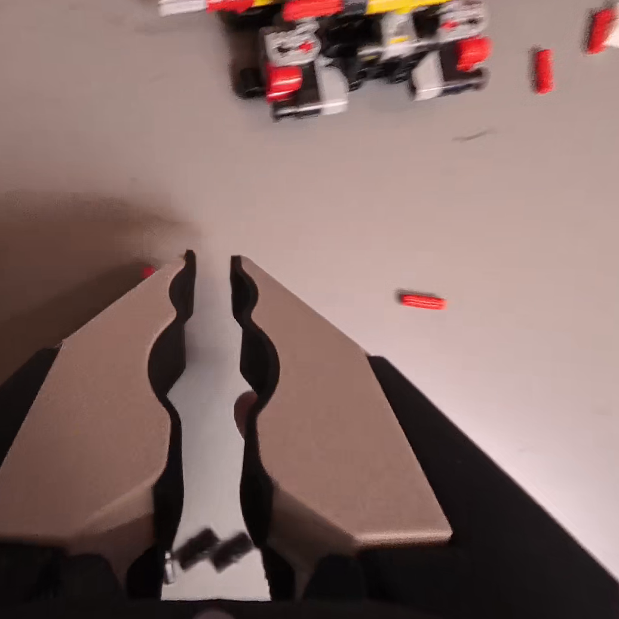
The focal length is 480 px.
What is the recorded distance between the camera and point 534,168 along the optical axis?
0.664ft

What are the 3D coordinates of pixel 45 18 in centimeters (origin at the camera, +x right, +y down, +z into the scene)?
(-9.5, -10.4, 15.5)

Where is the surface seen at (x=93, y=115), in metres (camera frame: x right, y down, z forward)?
(-0.078, -0.070, 0.159)

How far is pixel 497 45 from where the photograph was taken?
0.20m

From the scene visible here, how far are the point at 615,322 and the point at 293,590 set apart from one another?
15.8cm

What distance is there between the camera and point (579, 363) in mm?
207

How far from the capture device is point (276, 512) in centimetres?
7.2

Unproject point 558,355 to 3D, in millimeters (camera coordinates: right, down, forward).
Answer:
(90, 17, 205)

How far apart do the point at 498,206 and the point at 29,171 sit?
173mm

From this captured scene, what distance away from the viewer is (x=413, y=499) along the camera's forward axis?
0.238 ft

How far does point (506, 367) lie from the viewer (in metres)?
0.20

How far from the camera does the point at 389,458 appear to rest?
0.256 ft

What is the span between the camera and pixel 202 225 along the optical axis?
6.69 inches

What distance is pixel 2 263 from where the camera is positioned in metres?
0.15
